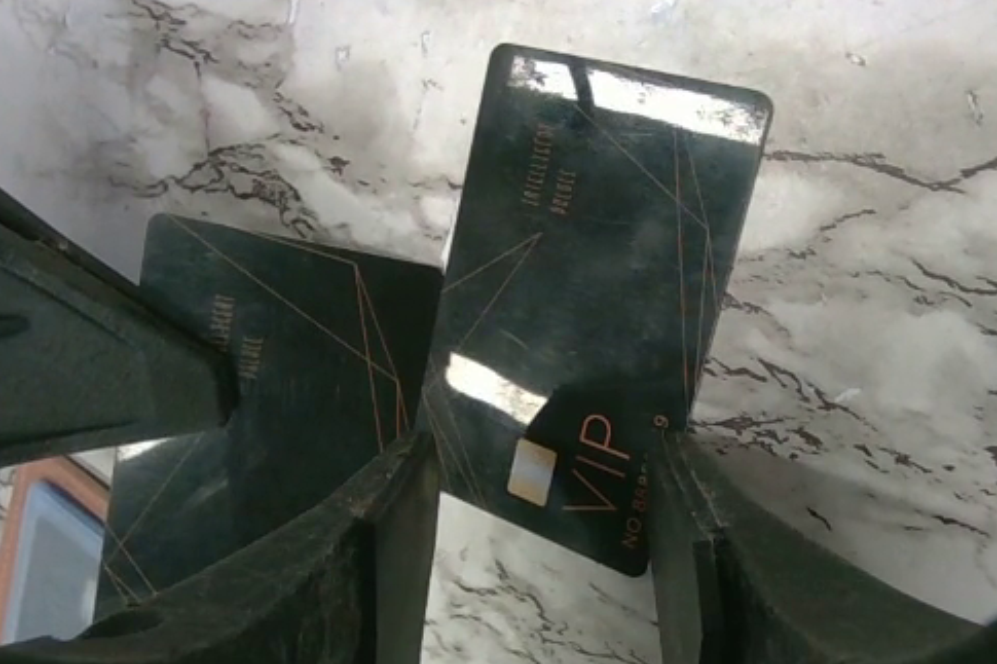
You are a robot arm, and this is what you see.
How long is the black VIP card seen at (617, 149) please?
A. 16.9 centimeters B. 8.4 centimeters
B
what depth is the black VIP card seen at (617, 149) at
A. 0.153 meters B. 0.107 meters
A
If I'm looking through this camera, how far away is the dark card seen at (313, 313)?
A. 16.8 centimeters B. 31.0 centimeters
A
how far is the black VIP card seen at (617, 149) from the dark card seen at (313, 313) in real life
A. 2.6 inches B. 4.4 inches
A
